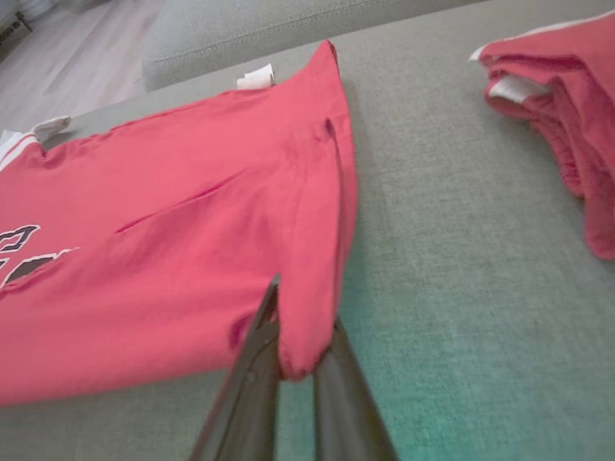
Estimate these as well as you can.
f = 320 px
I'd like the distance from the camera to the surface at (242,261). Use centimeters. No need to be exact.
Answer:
14 cm
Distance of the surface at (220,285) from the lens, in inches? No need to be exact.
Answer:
5 in
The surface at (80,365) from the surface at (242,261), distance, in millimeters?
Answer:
81 mm
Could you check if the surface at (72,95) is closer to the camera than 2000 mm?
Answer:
yes
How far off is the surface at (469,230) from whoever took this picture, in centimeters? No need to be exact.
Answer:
15 cm
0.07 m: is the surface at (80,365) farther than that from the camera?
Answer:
yes
